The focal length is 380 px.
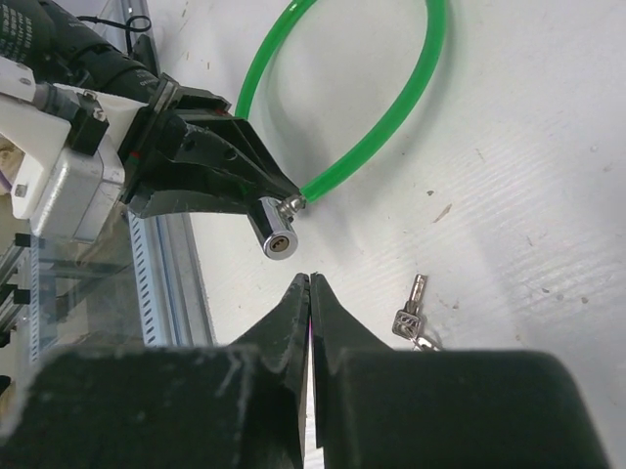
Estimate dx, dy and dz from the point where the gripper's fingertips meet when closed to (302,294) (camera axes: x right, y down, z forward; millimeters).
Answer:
(-2, 0, -32)

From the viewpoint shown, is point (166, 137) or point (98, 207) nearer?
point (98, 207)

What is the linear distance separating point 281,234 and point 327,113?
138 mm

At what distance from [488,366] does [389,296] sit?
0.722 ft

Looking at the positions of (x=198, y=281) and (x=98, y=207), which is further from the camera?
(x=198, y=281)

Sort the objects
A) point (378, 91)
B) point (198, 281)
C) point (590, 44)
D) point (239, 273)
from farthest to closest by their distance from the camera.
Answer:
point (198, 281)
point (239, 273)
point (378, 91)
point (590, 44)

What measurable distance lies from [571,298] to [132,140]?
240mm

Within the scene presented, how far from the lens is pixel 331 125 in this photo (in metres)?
0.30

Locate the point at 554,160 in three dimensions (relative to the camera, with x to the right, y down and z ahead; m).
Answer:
(0.128, -0.041, 0.202)

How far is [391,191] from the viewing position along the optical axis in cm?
26.0

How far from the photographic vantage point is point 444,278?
0.23 metres

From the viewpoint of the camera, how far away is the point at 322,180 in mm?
235

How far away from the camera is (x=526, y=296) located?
0.657ft

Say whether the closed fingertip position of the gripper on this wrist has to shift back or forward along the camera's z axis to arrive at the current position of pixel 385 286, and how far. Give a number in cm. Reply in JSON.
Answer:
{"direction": "forward", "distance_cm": 10.3}

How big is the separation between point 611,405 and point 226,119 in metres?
0.26

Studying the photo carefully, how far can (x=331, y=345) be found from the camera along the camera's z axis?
79mm

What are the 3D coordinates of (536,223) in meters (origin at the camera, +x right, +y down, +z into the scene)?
(0.119, -0.007, 0.202)

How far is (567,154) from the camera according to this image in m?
0.20

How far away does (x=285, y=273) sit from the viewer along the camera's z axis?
1.016ft

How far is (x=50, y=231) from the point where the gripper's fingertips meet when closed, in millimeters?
110

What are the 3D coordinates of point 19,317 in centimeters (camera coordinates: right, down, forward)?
(-56.7, 15.4, 72.3)

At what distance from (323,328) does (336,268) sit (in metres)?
0.19

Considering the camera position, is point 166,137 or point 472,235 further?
point 472,235

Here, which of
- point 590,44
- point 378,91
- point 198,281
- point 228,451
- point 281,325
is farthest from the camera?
point 198,281

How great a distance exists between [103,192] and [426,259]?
18.0cm

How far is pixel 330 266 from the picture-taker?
28.3 cm

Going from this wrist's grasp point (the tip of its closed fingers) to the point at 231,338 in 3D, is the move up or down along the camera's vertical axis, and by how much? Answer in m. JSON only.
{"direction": "down", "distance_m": 0.073}
